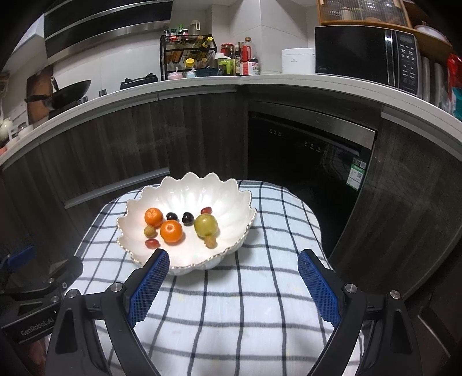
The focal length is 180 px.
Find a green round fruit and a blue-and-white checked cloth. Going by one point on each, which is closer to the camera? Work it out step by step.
Green round fruit: at (206, 226), depth ≈ 33.9 cm
Blue-and-white checked cloth: at (245, 304), depth ≈ 24.4 cm
Depths: 24.4 < 33.9
Closer to the camera: blue-and-white checked cloth
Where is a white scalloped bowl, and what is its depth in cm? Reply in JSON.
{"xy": [231, 200], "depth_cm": 41.3}
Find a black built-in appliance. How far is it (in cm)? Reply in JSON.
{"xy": [303, 156], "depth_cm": 57.7}
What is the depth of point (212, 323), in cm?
21.7
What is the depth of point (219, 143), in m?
0.842
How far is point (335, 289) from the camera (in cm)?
6.7
